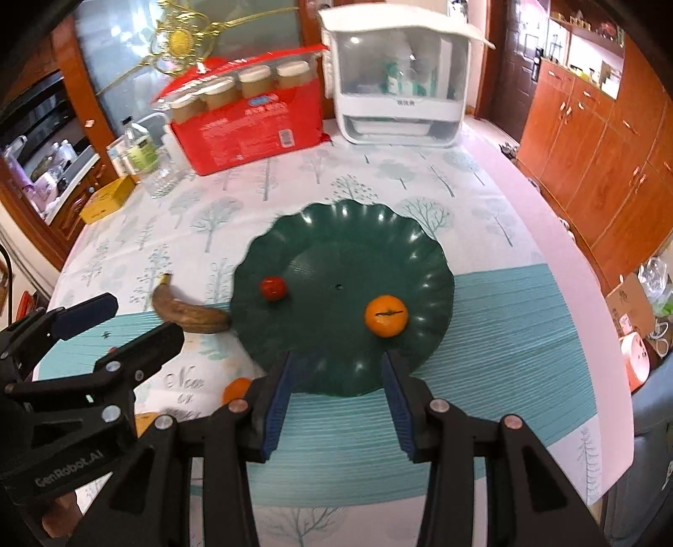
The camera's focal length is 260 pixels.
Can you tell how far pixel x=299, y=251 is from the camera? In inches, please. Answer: 12.2 inches
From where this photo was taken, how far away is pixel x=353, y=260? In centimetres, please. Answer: 29.7 centimetres
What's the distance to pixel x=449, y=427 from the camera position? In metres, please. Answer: 0.062 metres
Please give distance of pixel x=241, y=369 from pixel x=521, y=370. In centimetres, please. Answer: 30.2 centimetres
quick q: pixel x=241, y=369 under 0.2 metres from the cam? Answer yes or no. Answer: no
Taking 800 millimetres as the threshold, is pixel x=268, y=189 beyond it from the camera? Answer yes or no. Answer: no
